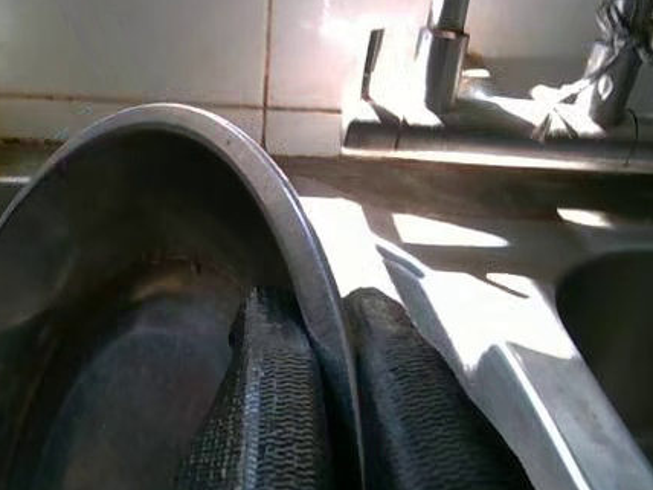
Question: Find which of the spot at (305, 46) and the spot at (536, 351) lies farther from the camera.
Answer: spot at (305, 46)

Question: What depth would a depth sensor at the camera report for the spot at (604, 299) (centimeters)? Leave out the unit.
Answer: 35.0

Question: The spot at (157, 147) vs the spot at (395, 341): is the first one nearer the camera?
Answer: no

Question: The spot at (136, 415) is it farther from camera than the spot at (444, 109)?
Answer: no

